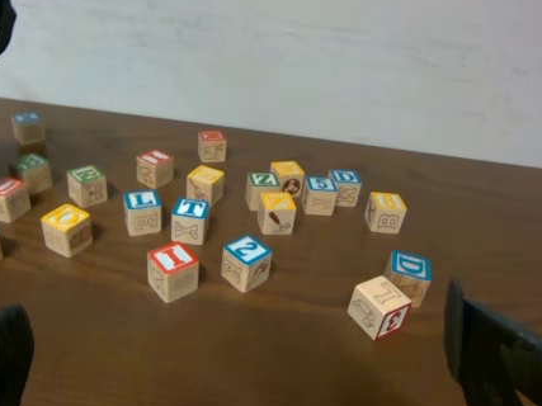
Q1. Is point (x=304, y=256) nearer to the camera than point (x=357, y=50), or the other way round?
A: point (x=357, y=50)
B: point (x=304, y=256)
A1. B

Q2. Is point (x=151, y=38) nearer to the camera than point (x=358, y=397), or the other way round?
A: point (x=151, y=38)
B: point (x=358, y=397)
A2. B

Q3. Is point (x=364, y=383) nearer to the camera than point (x=92, y=396), or the other way round?
A: point (x=92, y=396)
B: point (x=364, y=383)
A3. A

Q4. Distance of point (x=290, y=393) from the lens?
A: 83.3 cm
B: 26.9 cm
C: 57.1 cm
D: 39.2 cm
A4. B

Q5. I'd like to know the distance between point (x=151, y=38) and point (x=357, y=50).
A: 56.9 cm
B: 28.3 cm
A5. B

